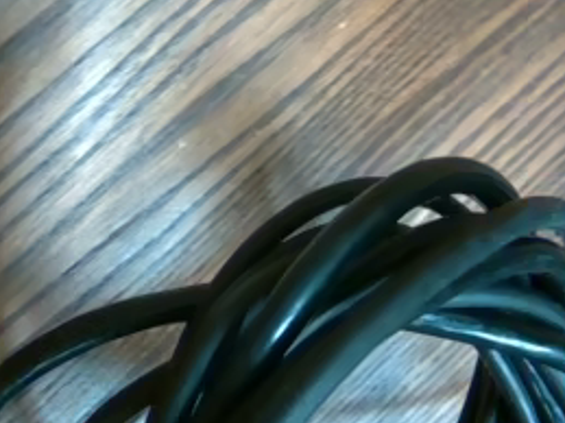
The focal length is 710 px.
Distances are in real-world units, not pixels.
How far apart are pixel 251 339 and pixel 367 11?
0.293 feet

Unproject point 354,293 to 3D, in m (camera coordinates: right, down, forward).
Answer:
(0.008, 0.010, 0.088)

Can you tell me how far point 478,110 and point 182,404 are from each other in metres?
0.113

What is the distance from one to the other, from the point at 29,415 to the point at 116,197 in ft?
0.158

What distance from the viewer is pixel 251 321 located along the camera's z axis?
0.084 metres

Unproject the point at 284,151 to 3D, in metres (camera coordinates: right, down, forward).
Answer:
(0.000, -0.012, 0.149)

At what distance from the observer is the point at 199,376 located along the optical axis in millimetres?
83

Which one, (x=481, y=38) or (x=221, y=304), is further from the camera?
(x=481, y=38)

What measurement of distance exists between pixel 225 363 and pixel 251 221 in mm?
68

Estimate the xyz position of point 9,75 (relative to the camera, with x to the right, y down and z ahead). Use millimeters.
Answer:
(-48, -24, 119)

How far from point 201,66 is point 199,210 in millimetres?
29

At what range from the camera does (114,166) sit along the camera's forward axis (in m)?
0.133

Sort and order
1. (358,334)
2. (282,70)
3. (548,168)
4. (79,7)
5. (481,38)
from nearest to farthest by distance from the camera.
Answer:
(358,334) < (79,7) < (282,70) < (481,38) < (548,168)

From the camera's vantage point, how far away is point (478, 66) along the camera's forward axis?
0.544 ft

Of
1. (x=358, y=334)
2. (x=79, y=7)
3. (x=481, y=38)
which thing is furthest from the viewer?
(x=481, y=38)

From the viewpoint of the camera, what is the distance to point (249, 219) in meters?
0.149

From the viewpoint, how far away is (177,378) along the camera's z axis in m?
0.083

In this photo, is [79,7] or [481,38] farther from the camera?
[481,38]

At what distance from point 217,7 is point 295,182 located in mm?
40

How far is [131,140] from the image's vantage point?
0.133 metres

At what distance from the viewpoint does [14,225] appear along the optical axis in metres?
0.127

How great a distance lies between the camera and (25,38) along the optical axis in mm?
119

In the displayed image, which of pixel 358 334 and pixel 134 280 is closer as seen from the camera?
pixel 358 334
